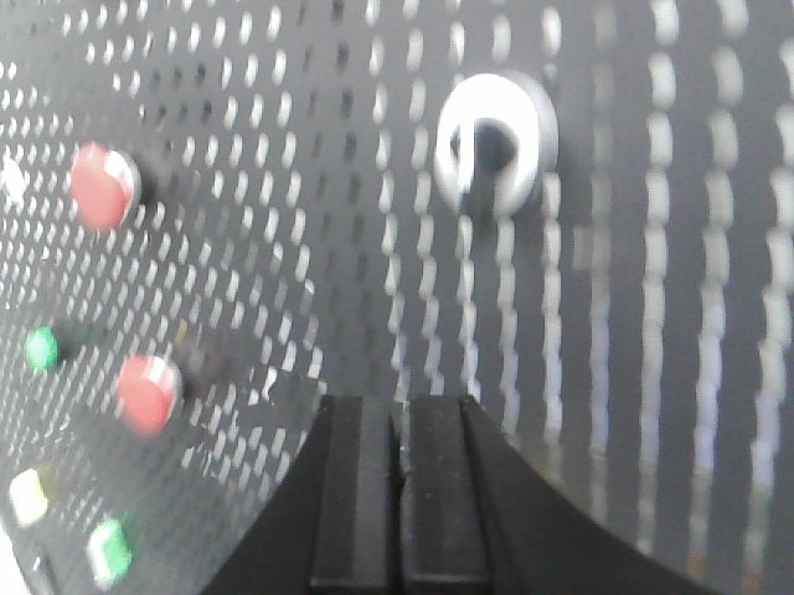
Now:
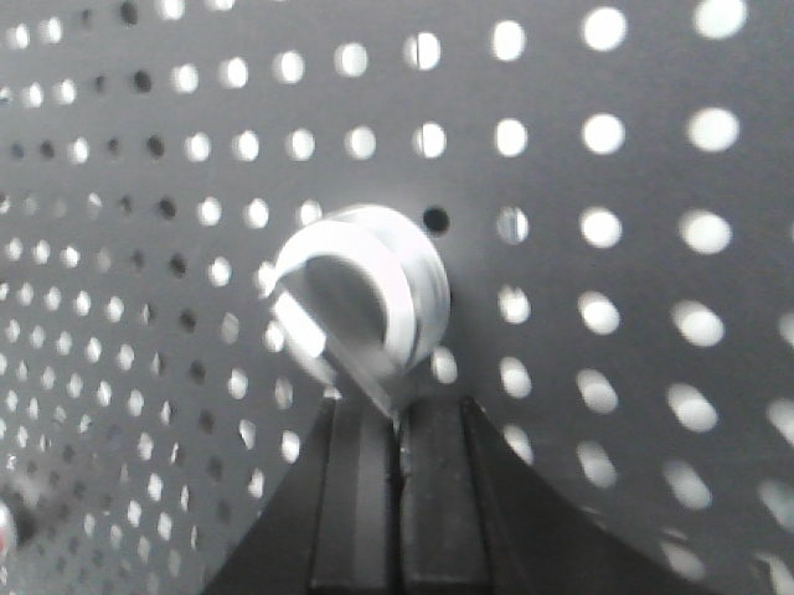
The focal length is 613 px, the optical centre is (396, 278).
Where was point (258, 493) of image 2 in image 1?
[394, 323]
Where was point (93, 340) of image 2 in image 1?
[268, 215]
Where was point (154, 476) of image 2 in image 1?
[310, 320]
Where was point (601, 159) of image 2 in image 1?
[667, 41]
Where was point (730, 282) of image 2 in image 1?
[753, 121]
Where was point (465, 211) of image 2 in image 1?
[567, 88]
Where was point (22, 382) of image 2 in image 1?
[202, 257]
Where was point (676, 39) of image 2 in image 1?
out of view
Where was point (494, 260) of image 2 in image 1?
[587, 123]
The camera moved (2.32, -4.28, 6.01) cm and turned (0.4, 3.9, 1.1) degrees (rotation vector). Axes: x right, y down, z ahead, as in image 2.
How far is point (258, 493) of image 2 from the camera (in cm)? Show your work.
In image 1: (394, 323)
Lens distortion: small
Without the rotation = (394, 323) rotated by (-0.4, -3.9, -1.1) degrees = (353, 328)
Disparity in y = 328 − 493 = -165 px
Pixels from centre = 328 − 278 = 50 px
Depth = (focal length × move down − pixels from centre × move ahead) ÷ disparity = (613 × (-4.28) − 50 × 6.01) ÷ (-165) = (-2623.64 − 300.5) ÷ (-165) = -2924.14 ÷ (-165) = 17.7 cm
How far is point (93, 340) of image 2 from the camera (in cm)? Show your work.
In image 1: (268, 215)
Lens distortion: small
Without the rotation = (268, 215) rotated by (-0.4, -3.9, -1.1) degrees = (223, 221)
Disparity in x = 223 − 93 = 130 px
Pixels from centre = 223 − 396 = -173 px
Depth = (focal length × move right − pixels from centre × move ahead) ÷ disparity = (613 × 2.32 − (-173) × 6.01) ÷ 130 = (1422.16 − (-1039.73)) ÷ 130 = 2461.89 ÷ 130 = 18.9 cm
